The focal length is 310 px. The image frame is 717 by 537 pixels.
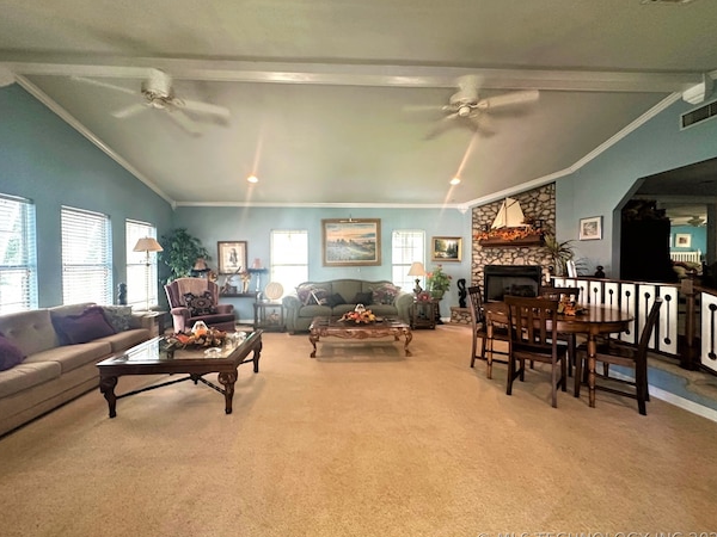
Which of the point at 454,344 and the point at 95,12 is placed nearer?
the point at 95,12

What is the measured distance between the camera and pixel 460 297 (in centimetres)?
700

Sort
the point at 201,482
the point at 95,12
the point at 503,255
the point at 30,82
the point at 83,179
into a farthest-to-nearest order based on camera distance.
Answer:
the point at 503,255
the point at 83,179
the point at 30,82
the point at 95,12
the point at 201,482

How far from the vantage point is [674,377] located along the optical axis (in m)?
3.04

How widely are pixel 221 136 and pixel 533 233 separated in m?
5.49

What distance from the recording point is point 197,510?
5.41 ft

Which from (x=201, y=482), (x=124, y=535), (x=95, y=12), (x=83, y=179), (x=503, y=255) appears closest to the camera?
(x=124, y=535)

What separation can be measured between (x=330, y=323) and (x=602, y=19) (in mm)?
4210

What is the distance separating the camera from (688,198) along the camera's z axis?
5935mm

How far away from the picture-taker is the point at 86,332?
344cm

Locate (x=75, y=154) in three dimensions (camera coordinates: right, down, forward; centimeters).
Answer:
(-380, -153, 403)

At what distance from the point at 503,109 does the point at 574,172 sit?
226 cm

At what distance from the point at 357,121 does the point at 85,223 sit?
164 inches

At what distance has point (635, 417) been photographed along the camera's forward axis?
8.78 feet

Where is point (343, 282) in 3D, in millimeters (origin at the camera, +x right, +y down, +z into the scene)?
(-332, 296, 6621)

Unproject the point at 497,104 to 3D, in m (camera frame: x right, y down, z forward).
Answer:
(1.34, -1.59, 2.99)

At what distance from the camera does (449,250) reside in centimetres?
717

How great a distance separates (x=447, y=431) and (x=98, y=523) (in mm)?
2219

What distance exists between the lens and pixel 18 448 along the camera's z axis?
7.11ft

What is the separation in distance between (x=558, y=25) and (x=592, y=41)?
17.6 inches

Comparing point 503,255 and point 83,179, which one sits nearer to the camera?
point 83,179

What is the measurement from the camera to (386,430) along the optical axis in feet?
8.04

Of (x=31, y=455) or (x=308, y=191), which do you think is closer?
(x=31, y=455)
